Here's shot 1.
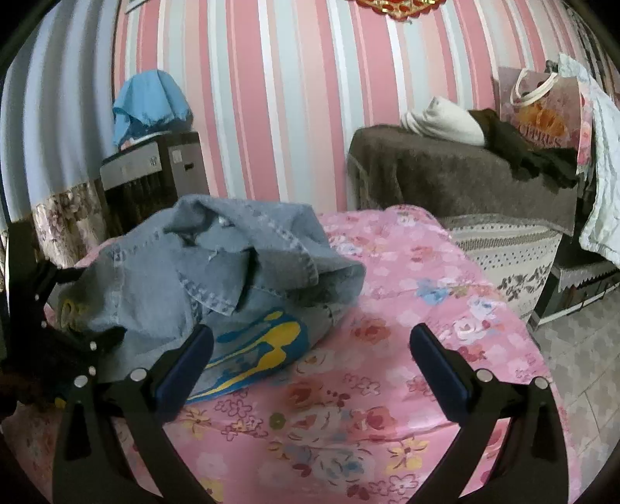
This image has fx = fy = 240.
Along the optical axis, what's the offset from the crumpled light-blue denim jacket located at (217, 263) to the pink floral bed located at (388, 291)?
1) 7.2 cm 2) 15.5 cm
1
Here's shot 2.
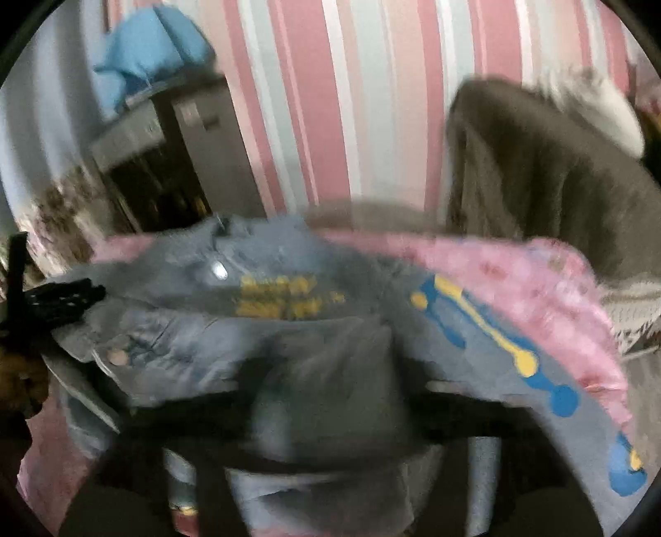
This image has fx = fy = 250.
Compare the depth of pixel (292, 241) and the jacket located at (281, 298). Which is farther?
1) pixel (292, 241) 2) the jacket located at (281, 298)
1
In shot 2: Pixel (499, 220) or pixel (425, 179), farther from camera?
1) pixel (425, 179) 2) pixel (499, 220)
1
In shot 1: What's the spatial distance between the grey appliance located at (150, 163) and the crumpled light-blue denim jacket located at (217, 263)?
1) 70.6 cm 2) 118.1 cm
1
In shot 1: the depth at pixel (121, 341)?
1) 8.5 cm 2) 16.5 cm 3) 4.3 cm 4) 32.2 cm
2
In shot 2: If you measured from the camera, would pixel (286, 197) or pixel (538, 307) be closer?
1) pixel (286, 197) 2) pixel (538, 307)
2
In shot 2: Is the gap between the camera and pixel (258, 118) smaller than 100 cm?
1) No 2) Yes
2
